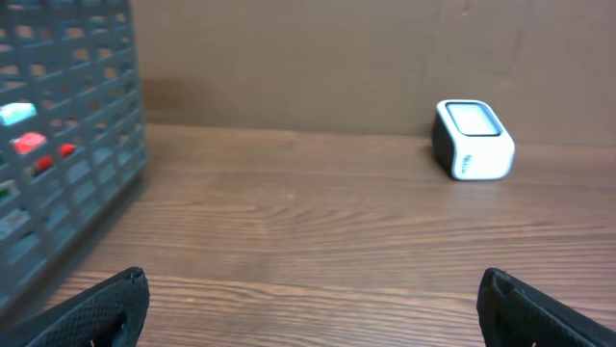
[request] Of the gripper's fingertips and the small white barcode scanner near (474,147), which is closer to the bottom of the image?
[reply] the gripper's fingertips
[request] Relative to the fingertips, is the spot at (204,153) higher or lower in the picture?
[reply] higher
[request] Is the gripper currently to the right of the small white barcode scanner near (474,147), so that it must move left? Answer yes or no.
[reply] no
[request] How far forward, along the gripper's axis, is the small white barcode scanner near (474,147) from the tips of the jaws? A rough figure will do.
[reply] 35 centimetres
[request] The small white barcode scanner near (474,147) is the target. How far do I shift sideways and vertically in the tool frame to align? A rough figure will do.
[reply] right: 24 centimetres, then down: 9 centimetres
